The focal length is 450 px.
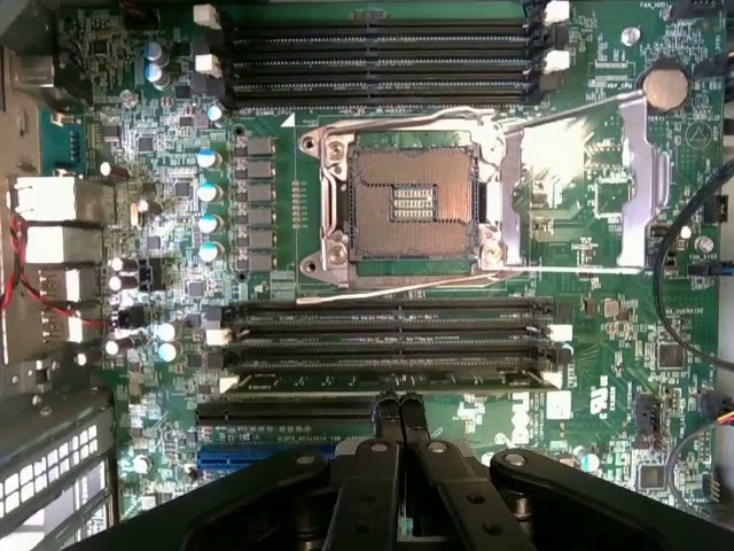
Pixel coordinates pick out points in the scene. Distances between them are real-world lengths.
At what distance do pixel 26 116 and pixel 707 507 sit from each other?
1.159 feet

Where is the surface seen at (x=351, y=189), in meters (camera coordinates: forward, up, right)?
(0.204, 0.041, -0.007)

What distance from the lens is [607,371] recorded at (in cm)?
21.1

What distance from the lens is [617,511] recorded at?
0.081 metres

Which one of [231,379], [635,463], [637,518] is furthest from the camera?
[635,463]

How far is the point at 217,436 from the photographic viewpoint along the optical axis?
214 millimetres

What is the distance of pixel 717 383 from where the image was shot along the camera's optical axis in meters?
0.211

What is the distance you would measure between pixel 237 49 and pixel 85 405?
17.2 centimetres

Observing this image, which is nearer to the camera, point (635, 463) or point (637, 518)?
point (637, 518)

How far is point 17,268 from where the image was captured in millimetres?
180

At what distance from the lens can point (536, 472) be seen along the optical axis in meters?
0.096

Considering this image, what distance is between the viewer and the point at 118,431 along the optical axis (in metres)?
0.214

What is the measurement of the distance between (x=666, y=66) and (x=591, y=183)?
0.060 meters

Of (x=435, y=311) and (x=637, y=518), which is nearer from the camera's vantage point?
(x=637, y=518)

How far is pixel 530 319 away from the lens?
206 millimetres

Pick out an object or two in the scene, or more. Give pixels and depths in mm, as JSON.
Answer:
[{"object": "ram", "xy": [459, 375], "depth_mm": 204}, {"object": "empty processor socket", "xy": [412, 202], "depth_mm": 206}, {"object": "motherboard", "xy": [595, 449], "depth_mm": 213}, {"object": "white latches", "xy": [559, 378], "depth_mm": 193}]

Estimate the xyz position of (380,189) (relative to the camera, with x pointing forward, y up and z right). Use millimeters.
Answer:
(205, 41, 6)

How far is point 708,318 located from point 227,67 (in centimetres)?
24.5
